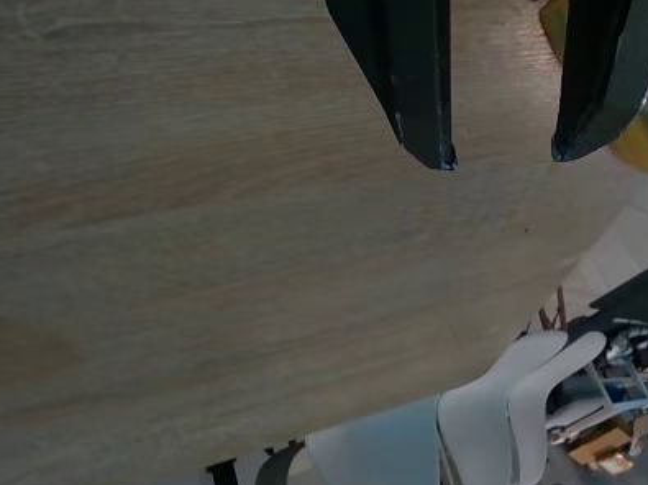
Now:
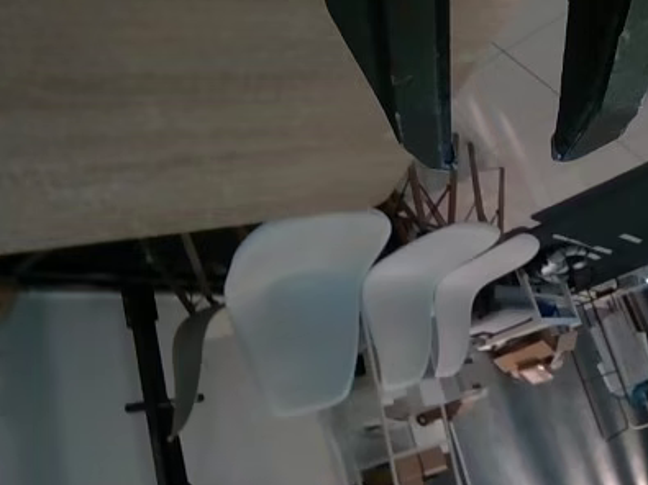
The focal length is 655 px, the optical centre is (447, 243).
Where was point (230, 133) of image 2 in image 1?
[349, 362]
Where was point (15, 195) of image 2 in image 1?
[152, 447]
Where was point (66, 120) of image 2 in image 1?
[206, 387]
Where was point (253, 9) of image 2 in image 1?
[380, 276]
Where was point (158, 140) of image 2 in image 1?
[284, 381]
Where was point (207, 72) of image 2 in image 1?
[334, 327]
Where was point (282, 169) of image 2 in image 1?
[393, 375]
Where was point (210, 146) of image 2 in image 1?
[330, 375]
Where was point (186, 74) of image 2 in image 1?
[315, 332]
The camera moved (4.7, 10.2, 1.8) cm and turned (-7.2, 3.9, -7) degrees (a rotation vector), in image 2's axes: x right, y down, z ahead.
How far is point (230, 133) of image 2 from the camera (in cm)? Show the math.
Match in image 1: (349, 362)
Lens distortion: small
Without the rotation = (349, 362) rotated by (7.2, -3.9, 7) degrees = (296, 264)
Parallax in y = 264 − 133 = 131 px
Pixels from centre = 264 − 243 = 21 px
Depth = (focal length × move down − pixels from centre × move ahead) ÷ parallax = (655 × 10.2 − 21 × 1.8) ÷ 131 = (6681 − 37.8) ÷ 131 = 6643.2 ÷ 131 = 50.7 cm
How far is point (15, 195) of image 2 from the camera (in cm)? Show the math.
Match in image 1: (152, 447)
Lens distortion: small
Without the rotation = (152, 447) rotated by (7.2, -3.9, 7) degrees = (88, 325)
Parallax in y = 325 − 195 = 130 px
Pixels from centre = 325 − 243 = 82 px
Depth = (focal length × move down − pixels from centre × move ahead) ÷ parallax = (655 × 10.2 − 82 × 1.8) ÷ 130 = (6681 − 147.6) ÷ 130 = 6533.4 ÷ 130 = 50.3 cm
